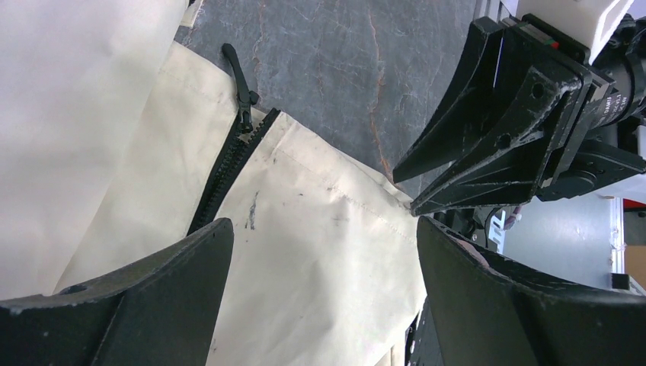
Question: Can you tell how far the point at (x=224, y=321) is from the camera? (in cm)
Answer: 18.6

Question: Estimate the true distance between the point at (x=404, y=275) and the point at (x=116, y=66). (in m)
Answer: 0.218

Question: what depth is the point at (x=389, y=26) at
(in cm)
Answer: 35.1

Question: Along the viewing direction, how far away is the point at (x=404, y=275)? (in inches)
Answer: 9.6

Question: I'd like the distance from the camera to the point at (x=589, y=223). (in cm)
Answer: 59.8

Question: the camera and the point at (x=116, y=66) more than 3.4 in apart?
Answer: Yes

